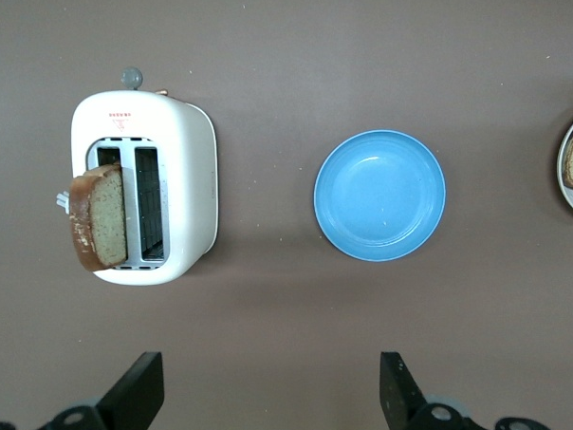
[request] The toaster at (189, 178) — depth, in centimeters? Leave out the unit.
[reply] 42.4
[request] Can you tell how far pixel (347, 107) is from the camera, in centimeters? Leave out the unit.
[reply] 55.1
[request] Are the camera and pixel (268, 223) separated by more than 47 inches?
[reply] no
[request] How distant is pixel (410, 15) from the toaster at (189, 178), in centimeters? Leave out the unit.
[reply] 39.5
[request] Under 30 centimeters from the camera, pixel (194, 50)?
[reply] no
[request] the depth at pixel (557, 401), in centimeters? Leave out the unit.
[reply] 62.1
